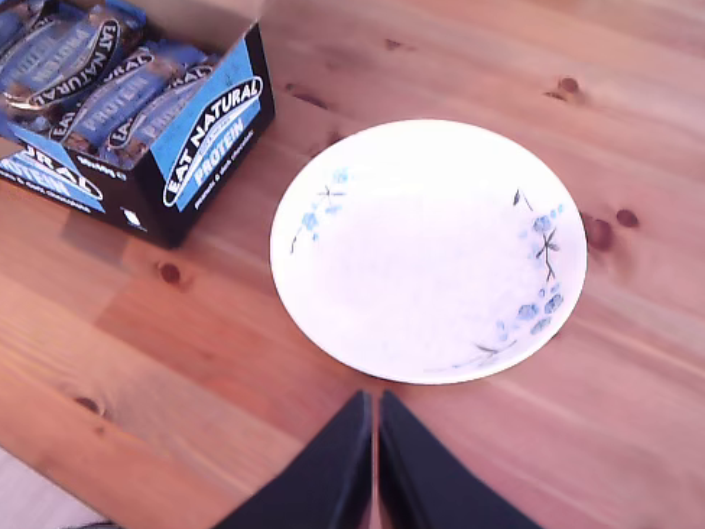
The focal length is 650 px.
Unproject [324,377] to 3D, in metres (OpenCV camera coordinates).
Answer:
(-0.017, 0.069, 0.397)

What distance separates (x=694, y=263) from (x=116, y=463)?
37.9 cm

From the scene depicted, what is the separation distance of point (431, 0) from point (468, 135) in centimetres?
19.4

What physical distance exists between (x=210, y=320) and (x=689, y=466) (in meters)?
0.295

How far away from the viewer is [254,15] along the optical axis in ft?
1.431

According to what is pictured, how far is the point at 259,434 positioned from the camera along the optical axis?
1.250 ft

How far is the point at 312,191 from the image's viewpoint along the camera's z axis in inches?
17.23

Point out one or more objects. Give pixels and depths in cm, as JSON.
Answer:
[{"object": "wooden table", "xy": [701, 285], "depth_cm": 41.8}, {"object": "plate", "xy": [426, 249], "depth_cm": 43.2}, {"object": "open box", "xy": [204, 146], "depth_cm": 43.2}]

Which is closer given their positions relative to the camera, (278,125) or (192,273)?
(192,273)

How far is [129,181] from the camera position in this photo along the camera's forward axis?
38.4 centimetres

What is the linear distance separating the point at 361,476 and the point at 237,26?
1.330 feet

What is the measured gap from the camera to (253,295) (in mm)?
429

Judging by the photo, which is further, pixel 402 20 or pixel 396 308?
pixel 402 20

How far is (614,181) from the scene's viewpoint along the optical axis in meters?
0.463

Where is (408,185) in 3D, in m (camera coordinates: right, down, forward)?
(0.039, -0.055, 0.458)

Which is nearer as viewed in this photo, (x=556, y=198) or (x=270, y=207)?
(x=556, y=198)

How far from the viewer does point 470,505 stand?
0.281 ft

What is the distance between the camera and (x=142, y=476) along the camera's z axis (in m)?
0.372
